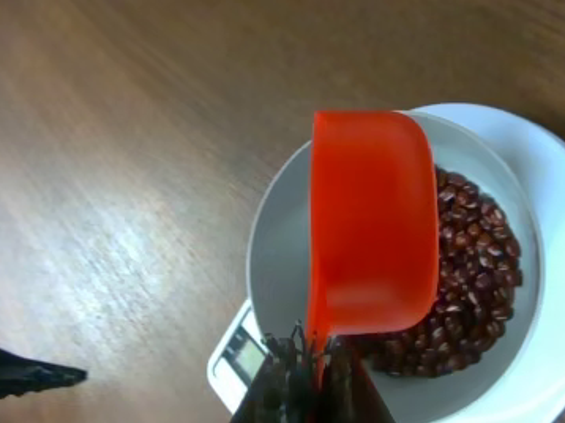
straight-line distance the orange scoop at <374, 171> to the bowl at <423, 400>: 5.0 inches.
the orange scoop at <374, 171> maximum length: 1.8 inches.
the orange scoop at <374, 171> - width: 1.0 inches.
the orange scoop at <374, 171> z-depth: 4.2 inches.
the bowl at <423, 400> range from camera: 7.7 inches.
